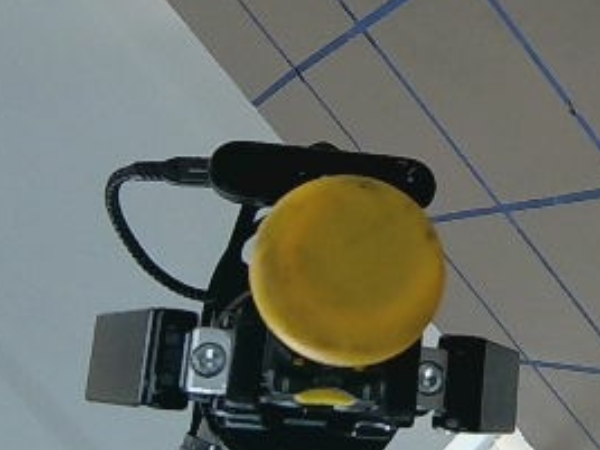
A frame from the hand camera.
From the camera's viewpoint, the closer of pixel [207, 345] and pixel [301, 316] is pixel [301, 316].
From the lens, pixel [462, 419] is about 26.8 centimeters away.
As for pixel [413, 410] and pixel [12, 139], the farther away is pixel [12, 139].
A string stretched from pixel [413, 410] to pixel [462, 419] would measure 1.3 centimeters.
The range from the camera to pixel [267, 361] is 26.9 centimeters.
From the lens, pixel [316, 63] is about 118.3 centimeters away.
